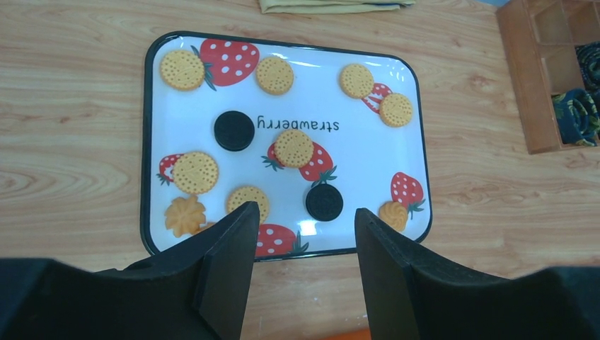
<question>How much distance separates the camera from the point at (x=151, y=116)?
A) 34 cm B) 12 cm C) 20 cm</question>
<answer>A</answer>
<question>the depth at the cookies at (x=293, y=147)?
A) 53 cm B) 75 cm C) 37 cm D) 26 cm</question>
<answer>C</answer>
<question>How much greater is the camera distance to the point at (x=557, y=137) than to the strawberry tray at (x=213, y=92)?
A) 43 cm B) 20 cm C) 9 cm</question>
<answer>C</answer>
<question>Could you estimate how much farther the point at (x=347, y=293) is from the camera than the point at (x=381, y=282)?
A) 28 cm B) 52 cm C) 16 cm</question>
<answer>A</answer>
<question>Camera distance of the point at (x=524, y=202)?
A) 48 cm B) 24 cm</question>
<answer>A</answer>
<question>How far back from the lens is the point at (x=136, y=119)?
A) 34 cm B) 20 cm C) 12 cm D) 58 cm</question>
<answer>A</answer>
<question>10 cm: is the point at (x=461, y=269) farther than that from the camera?
A) Yes B) No</question>
<answer>B</answer>
